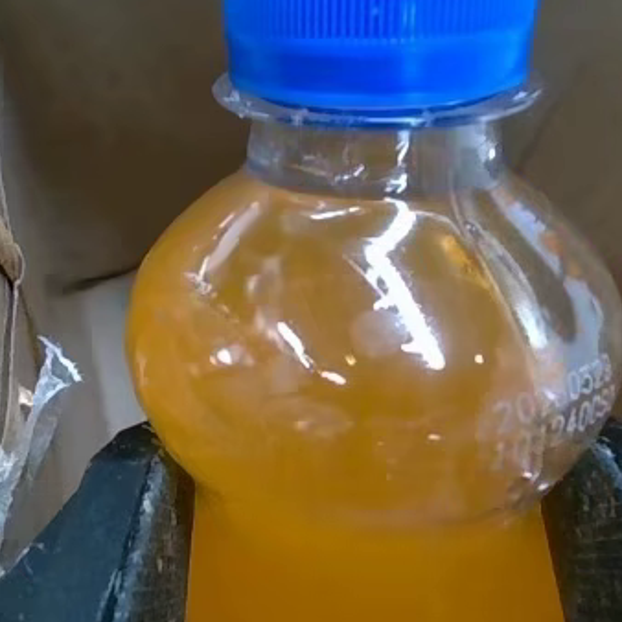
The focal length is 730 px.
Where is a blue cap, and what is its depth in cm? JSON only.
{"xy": [348, 13], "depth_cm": 6.1}
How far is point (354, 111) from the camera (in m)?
0.065
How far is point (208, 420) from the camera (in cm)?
7.5
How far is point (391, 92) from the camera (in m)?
0.063
